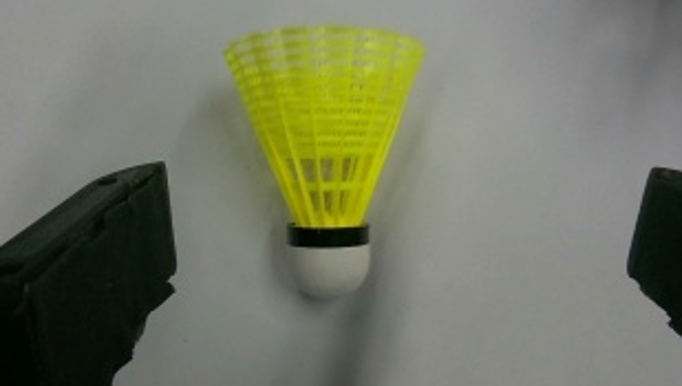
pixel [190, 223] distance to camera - 0.17 meters
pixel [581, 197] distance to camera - 0.18 meters
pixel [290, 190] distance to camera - 0.14 meters
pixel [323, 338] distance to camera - 0.16 meters
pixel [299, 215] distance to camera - 0.15 meters
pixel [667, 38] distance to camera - 0.21 meters
